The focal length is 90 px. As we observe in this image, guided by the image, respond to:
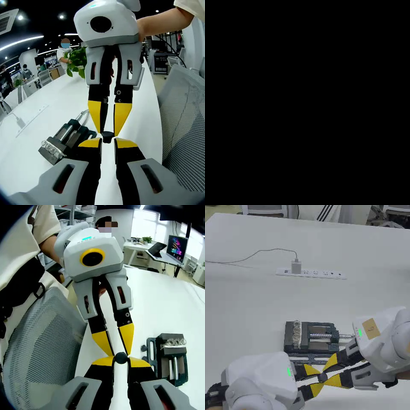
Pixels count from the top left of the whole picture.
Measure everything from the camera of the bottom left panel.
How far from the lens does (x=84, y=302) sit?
5.16 inches

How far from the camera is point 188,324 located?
23.2cm

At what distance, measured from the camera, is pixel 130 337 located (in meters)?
0.117

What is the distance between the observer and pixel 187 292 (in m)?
0.374

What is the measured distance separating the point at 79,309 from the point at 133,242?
3.127 meters

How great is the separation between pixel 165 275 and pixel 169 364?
597 millimetres

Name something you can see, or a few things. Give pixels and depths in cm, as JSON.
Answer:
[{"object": "lit monitor", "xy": [177, 248], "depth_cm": 43.3}]

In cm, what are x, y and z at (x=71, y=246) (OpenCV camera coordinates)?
(-3.5, -6.2, 7.4)

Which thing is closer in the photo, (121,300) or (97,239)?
(97,239)

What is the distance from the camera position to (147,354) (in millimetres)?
194

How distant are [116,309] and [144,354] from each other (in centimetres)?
16.7

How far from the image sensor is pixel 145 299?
0.341 meters

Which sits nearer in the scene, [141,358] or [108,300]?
[141,358]

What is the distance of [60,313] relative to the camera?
0.228 metres

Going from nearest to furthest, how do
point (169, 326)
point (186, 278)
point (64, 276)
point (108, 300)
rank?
point (169, 326), point (108, 300), point (64, 276), point (186, 278)

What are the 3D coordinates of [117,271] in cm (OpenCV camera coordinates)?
(2.1, -5.4, 12.5)

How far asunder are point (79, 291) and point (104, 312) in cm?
18.8

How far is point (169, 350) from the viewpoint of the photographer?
0.503 feet
